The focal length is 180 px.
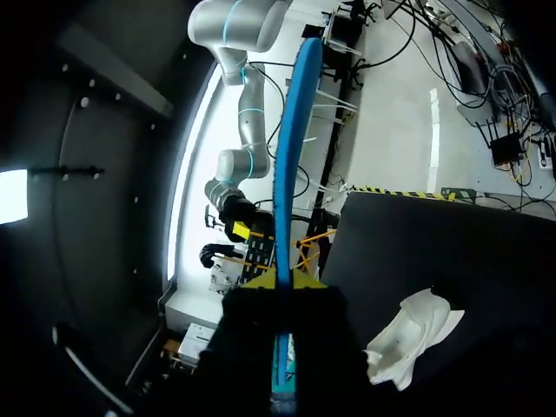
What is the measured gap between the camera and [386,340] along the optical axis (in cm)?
19.6

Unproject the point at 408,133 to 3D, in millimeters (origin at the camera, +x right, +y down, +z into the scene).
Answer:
(1143, -645, 1264)

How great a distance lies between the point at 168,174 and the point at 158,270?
1.81 m

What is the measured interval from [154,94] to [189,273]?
126.28 inches

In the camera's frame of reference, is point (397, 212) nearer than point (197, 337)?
Yes

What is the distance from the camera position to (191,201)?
299.2 centimetres

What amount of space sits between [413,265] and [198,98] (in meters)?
3.33

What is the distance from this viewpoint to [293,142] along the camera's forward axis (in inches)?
3.08

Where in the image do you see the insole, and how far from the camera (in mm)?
(291,156), 81 mm

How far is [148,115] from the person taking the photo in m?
2.07

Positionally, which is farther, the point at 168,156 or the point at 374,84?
the point at 168,156

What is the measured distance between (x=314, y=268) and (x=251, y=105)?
2.71 meters

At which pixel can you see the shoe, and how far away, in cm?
[413, 334], 16.8 cm

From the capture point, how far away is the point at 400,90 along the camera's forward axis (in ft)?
4.47

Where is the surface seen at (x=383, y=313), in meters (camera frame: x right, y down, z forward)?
(0.232, 0.247, 0.316)

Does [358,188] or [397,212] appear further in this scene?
[358,188]

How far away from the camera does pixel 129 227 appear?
220.9 cm

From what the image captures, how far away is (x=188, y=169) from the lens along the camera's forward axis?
2920 millimetres

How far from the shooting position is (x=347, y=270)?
547 millimetres
